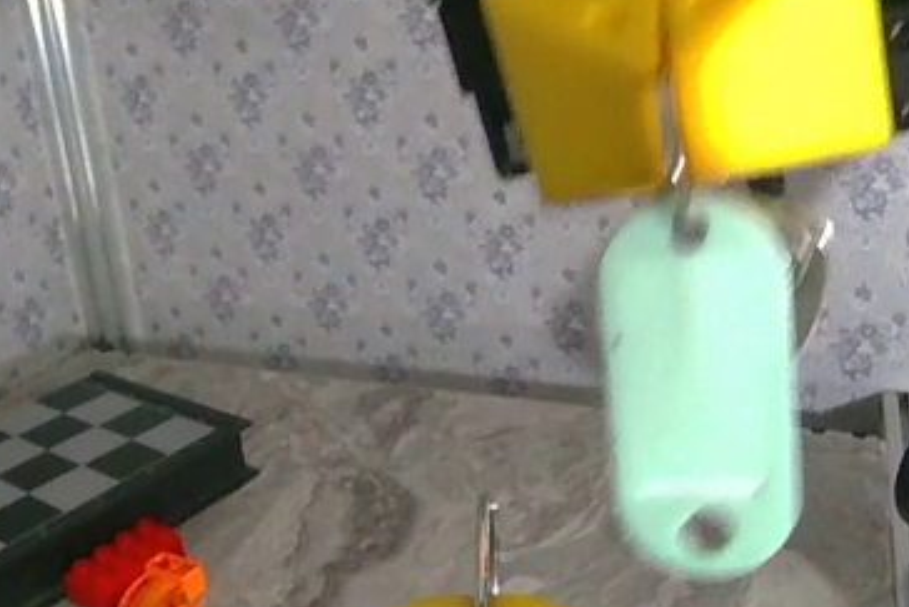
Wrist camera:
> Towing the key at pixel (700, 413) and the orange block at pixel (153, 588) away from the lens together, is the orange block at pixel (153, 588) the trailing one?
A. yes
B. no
B
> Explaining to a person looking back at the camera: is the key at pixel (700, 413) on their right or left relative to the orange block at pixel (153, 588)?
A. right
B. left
B
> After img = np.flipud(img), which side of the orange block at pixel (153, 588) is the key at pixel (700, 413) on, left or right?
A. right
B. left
A
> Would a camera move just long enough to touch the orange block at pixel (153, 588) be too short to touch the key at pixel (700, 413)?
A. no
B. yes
A
